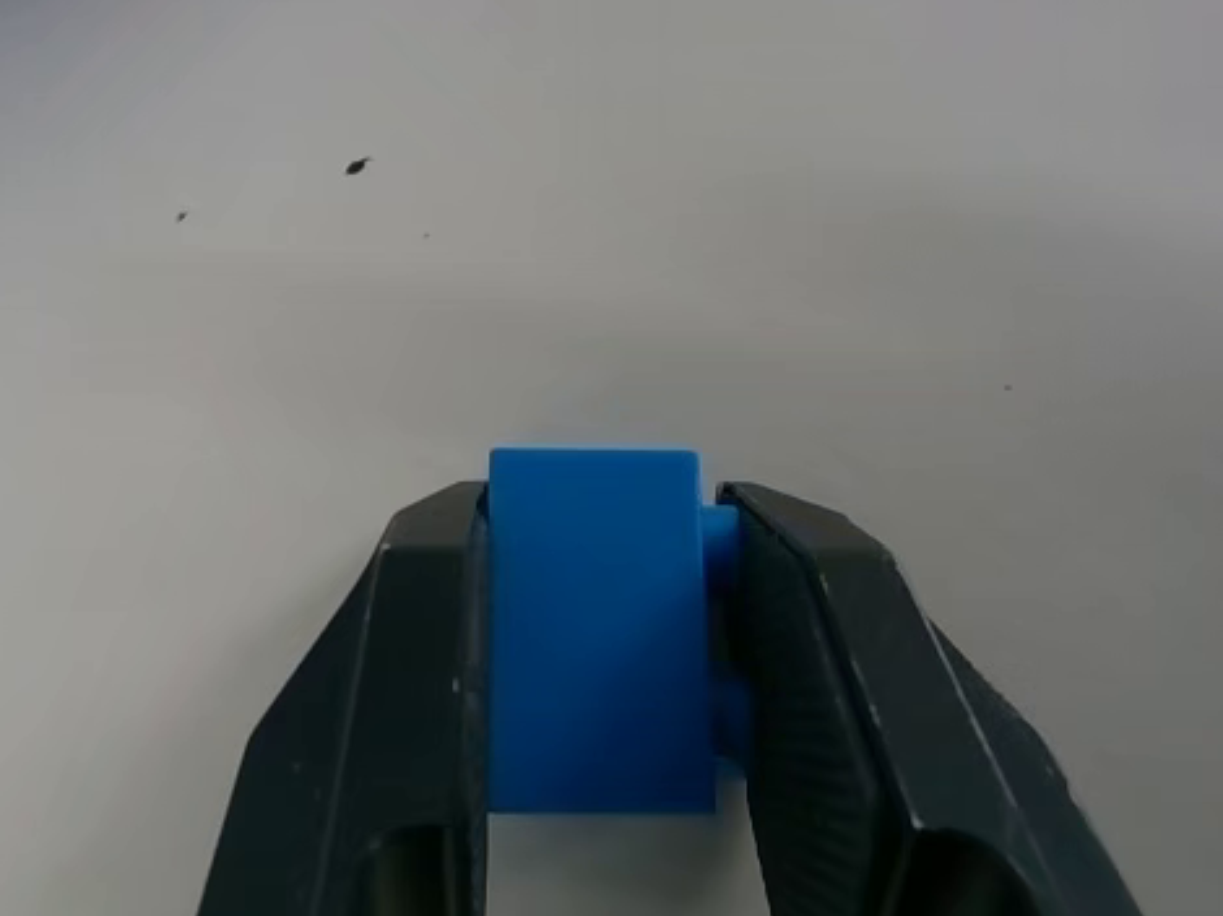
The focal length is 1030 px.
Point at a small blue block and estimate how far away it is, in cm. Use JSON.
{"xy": [597, 625], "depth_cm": 8.5}
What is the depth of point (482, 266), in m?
0.117
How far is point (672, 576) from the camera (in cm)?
8.7
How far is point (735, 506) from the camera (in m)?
0.092
